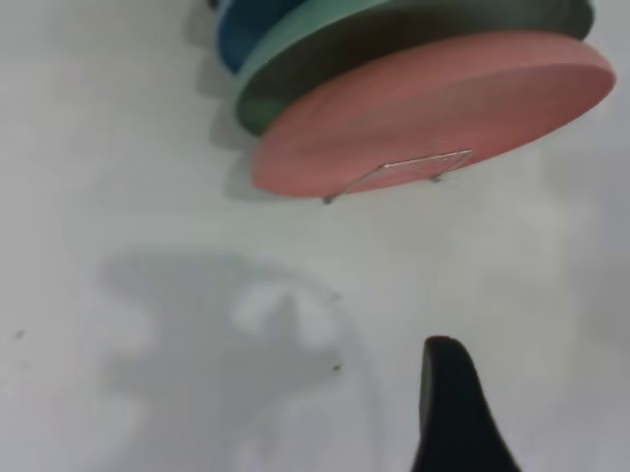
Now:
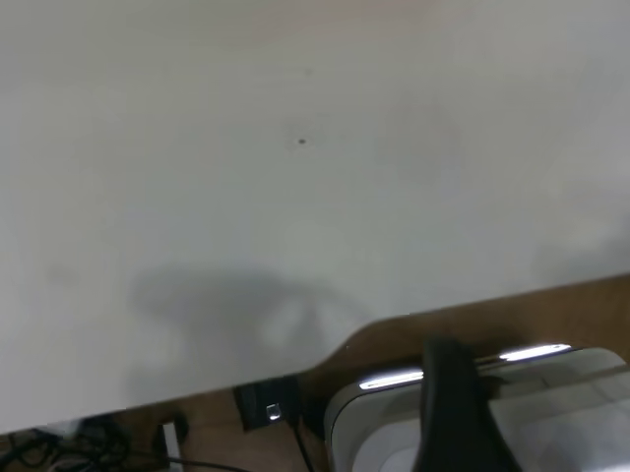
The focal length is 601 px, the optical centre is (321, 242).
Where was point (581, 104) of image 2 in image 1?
[596, 319]
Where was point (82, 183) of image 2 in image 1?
[115, 432]
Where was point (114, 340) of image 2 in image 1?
out of view
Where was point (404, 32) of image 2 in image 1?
[424, 259]
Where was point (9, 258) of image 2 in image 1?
out of view
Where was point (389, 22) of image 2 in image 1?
[410, 250]
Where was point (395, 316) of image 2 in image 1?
out of view
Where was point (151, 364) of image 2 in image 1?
out of view
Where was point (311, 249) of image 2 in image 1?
out of view
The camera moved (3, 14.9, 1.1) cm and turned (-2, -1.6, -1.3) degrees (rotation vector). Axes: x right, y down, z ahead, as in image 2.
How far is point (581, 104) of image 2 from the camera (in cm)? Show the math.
Same point in image 1: (596, 319)
Lens distortion: small
Without the rotation = (596, 319) rotated by (2, 1.6, 1.3) degrees = (614, 305)
Parallax in y = 305 - 104 = 201 px
Pixels from centre = 305 - 242 = 63 px
Depth = (focal length * move down - pixels from centre * move ahead) / parallax = (601 * 14.9 - 63 * 1.1) / 201 = (8954.9 - 69.3) / 201 = 8885.6 / 201 = 44.2 cm
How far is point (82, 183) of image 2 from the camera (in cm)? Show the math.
Same point in image 1: (115, 432)
Lens distortion: small
Without the rotation = (115, 432) rotated by (2, 1.6, 1.3) degrees = (132, 403)
Parallax in y = 403 - 183 = 220 px
Pixels from centre = 403 - 242 = 161 px
Depth = (focal length * move down - pixels from centre * move ahead) / parallax = (601 * 14.9 - 161 * 1.1) / 220 = (8954.9 - 177.1) / 220 = 8777.8 / 220 = 39.9 cm
